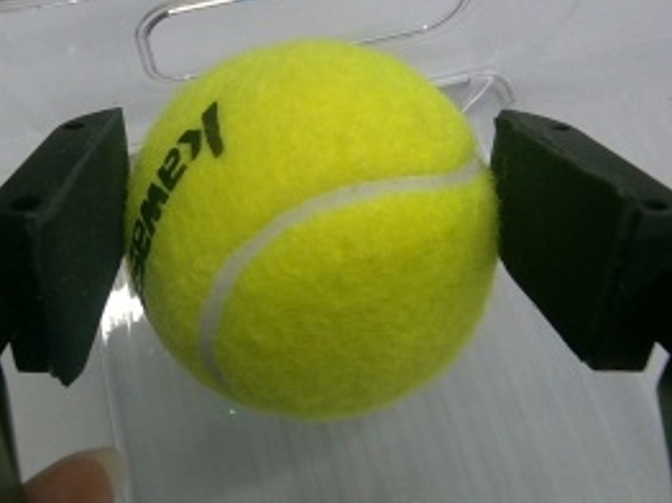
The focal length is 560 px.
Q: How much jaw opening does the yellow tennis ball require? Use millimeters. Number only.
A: 55
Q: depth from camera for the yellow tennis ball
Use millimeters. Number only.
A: 66
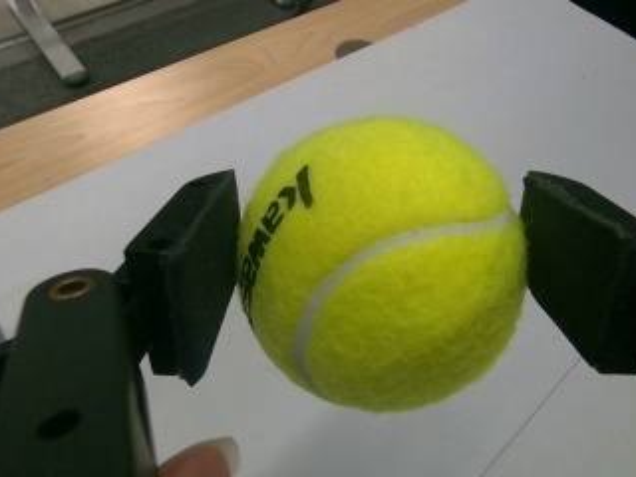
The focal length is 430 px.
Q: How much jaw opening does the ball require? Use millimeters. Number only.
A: 54
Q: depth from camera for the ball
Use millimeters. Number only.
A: 66
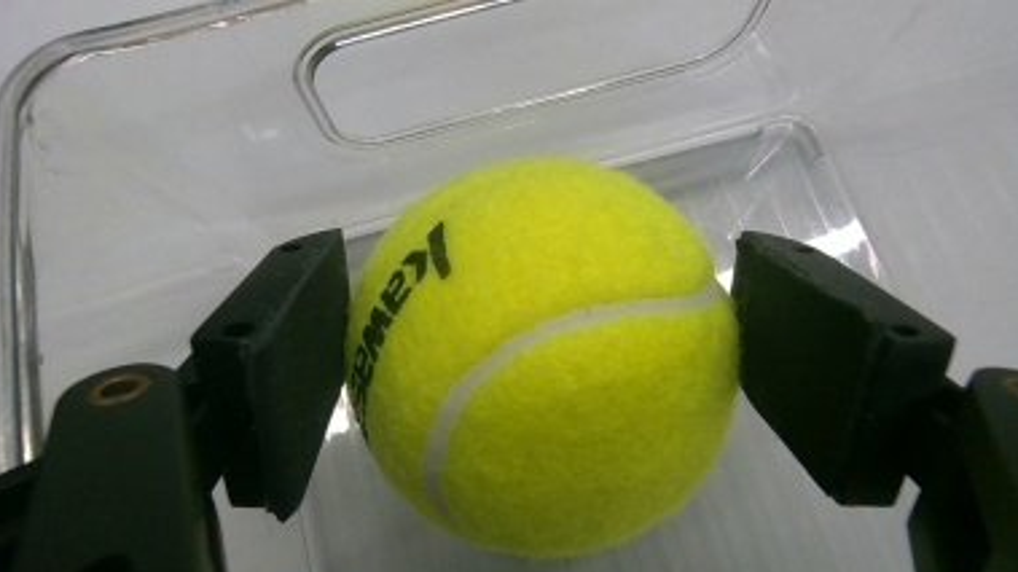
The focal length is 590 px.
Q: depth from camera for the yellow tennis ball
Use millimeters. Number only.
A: 66
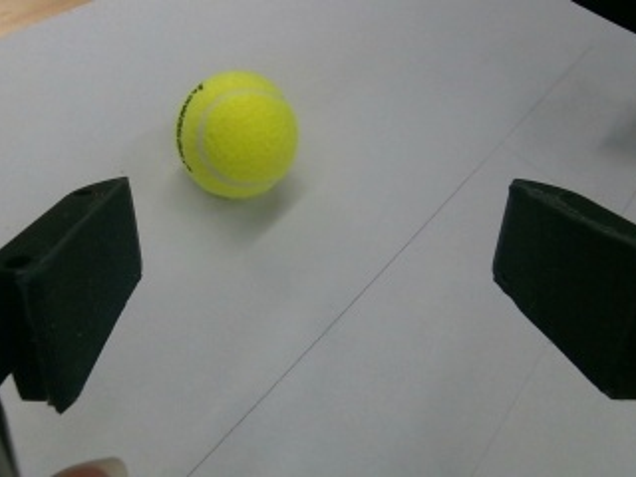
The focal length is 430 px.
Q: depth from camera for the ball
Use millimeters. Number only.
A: 207
